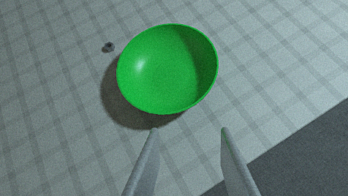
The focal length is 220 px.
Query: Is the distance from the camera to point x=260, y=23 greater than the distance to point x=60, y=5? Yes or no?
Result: no
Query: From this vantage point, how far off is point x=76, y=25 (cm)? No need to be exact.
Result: 54 cm
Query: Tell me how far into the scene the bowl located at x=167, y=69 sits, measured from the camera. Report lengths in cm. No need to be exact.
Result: 45 cm
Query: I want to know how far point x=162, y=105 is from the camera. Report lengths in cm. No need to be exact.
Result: 41 cm
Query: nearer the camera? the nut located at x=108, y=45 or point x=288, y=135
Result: point x=288, y=135
